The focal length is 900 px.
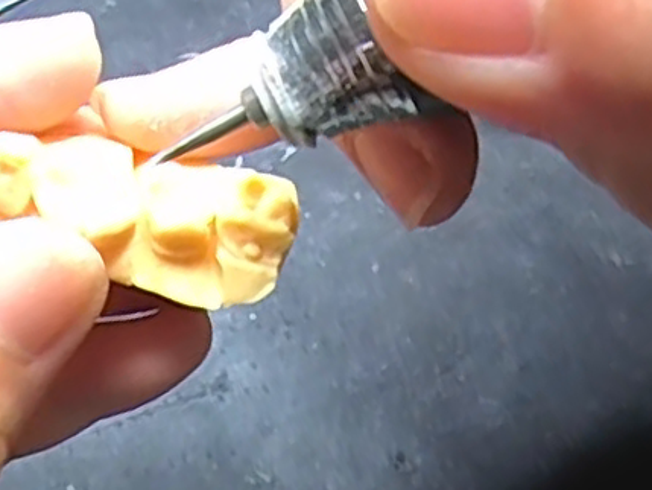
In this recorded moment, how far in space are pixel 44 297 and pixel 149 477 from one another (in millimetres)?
107

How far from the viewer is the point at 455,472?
0.195m

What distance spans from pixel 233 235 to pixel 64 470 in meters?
0.115

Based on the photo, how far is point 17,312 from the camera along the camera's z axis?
0.096 meters

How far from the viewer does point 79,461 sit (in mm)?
195

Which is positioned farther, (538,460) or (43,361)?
(538,460)

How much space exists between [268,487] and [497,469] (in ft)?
0.163

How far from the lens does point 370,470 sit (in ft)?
0.642

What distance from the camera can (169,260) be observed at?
0.105m

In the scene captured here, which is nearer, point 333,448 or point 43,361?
point 43,361

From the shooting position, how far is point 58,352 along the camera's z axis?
10.1 cm

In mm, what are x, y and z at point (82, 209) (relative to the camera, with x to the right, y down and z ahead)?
(-27, -4, 98)

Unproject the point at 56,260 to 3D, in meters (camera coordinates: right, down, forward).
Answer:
(-0.029, 0.002, 0.095)

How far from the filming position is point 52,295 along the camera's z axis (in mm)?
96

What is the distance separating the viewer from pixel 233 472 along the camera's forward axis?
0.637 ft

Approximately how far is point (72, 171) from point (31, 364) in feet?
0.073

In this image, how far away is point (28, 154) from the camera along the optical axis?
0.318 feet

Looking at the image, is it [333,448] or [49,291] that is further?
[333,448]

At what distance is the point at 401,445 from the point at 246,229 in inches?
4.34

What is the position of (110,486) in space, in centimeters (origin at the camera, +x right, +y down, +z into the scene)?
(-4.7, 5.2, 19.2)
